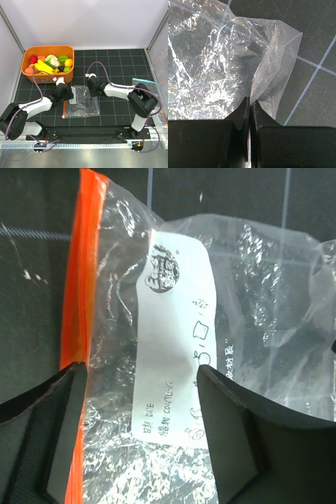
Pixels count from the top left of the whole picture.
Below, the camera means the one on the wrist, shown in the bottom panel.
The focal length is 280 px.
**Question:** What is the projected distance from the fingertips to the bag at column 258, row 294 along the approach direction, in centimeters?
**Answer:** 7.0 cm

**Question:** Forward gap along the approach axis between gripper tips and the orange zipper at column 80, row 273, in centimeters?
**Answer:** 4.8 cm

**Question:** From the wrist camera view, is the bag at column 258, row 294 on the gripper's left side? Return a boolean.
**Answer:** false

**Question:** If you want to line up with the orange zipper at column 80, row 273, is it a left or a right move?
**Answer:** left

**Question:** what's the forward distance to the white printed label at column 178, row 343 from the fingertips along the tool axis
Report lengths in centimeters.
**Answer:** 1.9 cm

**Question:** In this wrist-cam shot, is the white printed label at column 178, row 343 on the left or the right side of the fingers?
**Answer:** right

